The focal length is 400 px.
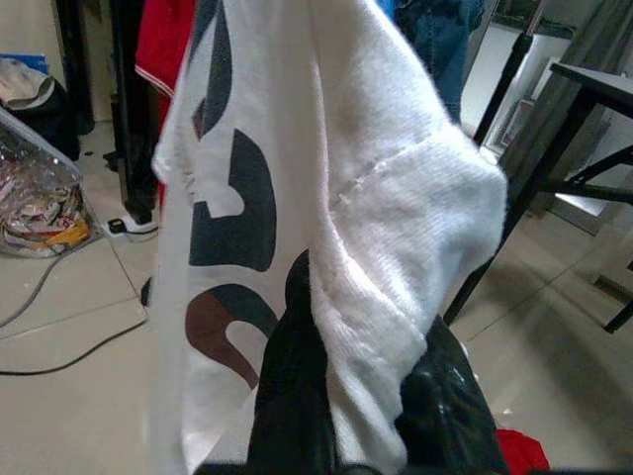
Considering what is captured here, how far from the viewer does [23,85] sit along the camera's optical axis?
1.206m

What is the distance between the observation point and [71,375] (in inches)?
31.03

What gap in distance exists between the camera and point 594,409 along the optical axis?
37.35 inches

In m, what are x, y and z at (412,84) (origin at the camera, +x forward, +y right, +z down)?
(0.060, 0.014, -0.023)

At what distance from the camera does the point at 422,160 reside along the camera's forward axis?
58 millimetres

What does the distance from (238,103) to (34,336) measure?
36.98 inches

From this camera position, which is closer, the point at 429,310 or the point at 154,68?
the point at 429,310

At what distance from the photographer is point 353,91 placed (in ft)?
0.206

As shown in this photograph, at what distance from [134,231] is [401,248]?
3.747 feet

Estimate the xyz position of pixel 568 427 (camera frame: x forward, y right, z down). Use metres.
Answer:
(0.895, 0.563, 0.428)

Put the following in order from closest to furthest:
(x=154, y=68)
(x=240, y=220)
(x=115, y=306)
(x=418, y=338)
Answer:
(x=418, y=338) → (x=240, y=220) → (x=154, y=68) → (x=115, y=306)

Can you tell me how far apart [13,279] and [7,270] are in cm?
3.6

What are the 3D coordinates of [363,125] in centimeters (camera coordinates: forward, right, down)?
(6.2, 0.7, -1.7)

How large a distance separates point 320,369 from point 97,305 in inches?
39.32

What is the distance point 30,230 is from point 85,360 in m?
0.366

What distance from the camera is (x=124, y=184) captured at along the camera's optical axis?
1150 mm

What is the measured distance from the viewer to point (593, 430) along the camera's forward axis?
90.2cm

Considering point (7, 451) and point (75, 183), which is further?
point (75, 183)

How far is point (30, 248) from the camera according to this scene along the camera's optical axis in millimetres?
958

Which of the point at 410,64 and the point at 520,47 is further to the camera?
the point at 520,47

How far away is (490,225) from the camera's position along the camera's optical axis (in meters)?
0.063

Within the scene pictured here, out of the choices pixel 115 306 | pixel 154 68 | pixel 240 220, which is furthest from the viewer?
pixel 115 306
